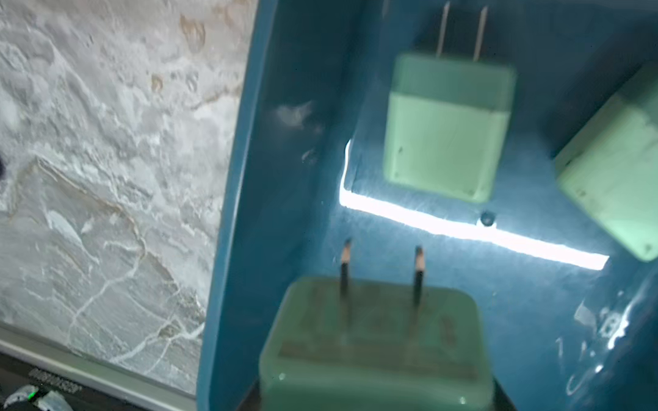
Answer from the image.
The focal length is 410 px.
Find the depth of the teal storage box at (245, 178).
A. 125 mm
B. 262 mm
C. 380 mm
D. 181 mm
A

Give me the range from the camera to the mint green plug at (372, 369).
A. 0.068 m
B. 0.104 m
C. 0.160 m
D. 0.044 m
A

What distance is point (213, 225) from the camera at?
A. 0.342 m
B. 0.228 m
B

